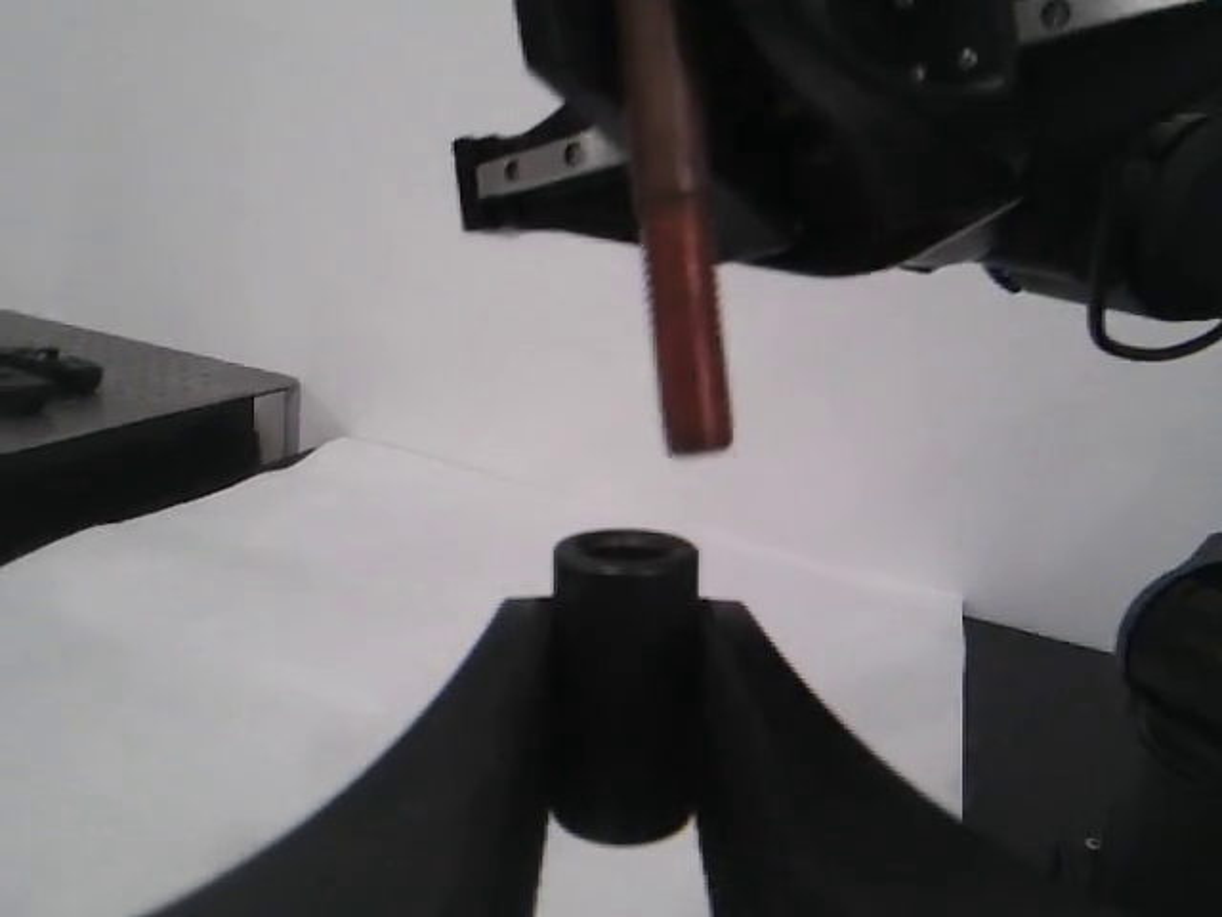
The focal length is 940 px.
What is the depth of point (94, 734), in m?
0.47
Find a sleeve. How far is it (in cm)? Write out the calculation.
Pixel: (625, 690)
Edge pixels: (624, 530), (624, 845)
Span in the image = 845 − 530 = 315 px
Actual span ≈ 3.6 cm
Depth = focal length × actual span / span in the image = 940 × 3.6 / 315 = 10.7 cm
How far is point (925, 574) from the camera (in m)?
0.78
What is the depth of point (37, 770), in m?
0.45
